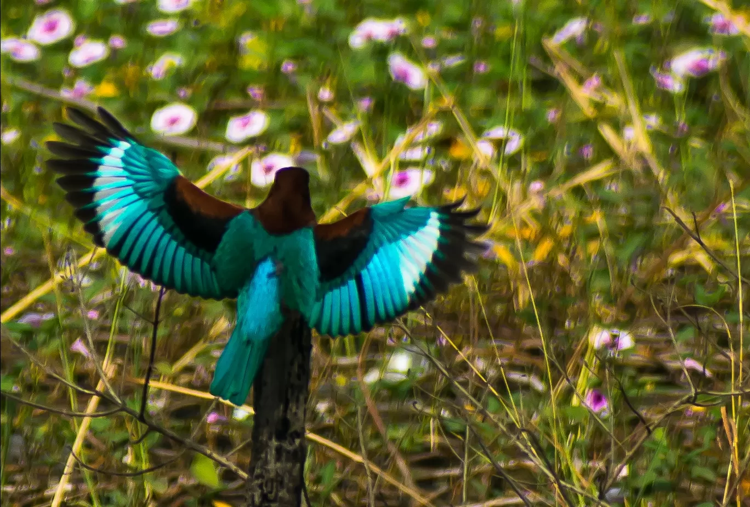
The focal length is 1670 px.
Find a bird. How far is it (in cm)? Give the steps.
Pixel: (256, 245)
Edge pixels: (46, 164), (445, 290)
Apparent span = √((445 − 46)² + (290 − 164)²) = 418 px
True span ≈ 34.0 cm
Distance = focal length × true span / apparent span = 1670 × 34.0 / 418 = 135.8 cm
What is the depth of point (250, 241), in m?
1.329
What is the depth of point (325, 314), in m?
1.335
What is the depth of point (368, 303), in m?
1.342
